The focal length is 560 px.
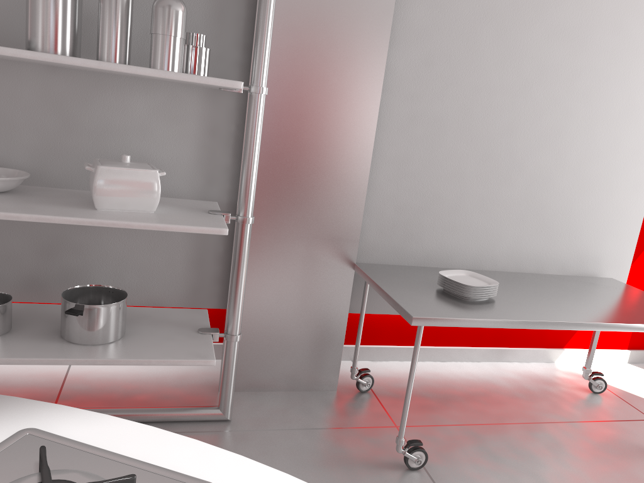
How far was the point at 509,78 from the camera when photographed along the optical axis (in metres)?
2.75

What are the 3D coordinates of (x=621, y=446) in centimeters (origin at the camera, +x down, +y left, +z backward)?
(99, -145, -270)

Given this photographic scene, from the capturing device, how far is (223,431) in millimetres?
2376

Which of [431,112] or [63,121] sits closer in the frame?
[63,121]

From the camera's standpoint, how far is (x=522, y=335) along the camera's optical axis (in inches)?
139

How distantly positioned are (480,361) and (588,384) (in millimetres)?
634

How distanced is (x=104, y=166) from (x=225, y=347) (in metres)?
0.89

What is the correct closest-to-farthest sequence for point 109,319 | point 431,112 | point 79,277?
point 109,319 < point 79,277 < point 431,112

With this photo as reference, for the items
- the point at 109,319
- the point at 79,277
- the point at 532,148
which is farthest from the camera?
the point at 532,148

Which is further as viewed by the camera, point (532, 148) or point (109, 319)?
point (532, 148)

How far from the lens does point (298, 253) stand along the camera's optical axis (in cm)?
262

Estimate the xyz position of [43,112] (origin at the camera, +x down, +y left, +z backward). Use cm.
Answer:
(-52, 113, -227)

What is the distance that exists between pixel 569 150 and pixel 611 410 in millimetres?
1438

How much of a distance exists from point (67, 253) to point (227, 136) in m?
0.86

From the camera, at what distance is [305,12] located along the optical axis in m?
2.36

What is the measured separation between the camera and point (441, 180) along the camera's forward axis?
2.79 metres

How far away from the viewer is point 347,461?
229cm

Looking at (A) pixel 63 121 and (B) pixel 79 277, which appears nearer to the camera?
(A) pixel 63 121

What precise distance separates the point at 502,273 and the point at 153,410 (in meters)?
1.82

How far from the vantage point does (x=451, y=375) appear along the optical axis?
127 inches

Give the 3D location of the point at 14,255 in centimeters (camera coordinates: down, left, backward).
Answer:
(6, 131, -237)

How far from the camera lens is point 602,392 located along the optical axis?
3234 millimetres

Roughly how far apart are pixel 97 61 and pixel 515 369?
9.41 ft
